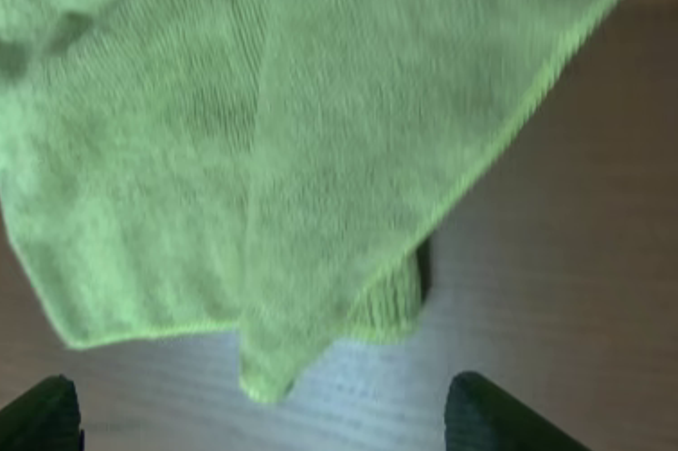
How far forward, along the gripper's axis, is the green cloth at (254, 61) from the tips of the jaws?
About 129 mm along the axis.
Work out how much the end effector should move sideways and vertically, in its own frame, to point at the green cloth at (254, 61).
Move 1 mm to the left and 33 mm up.
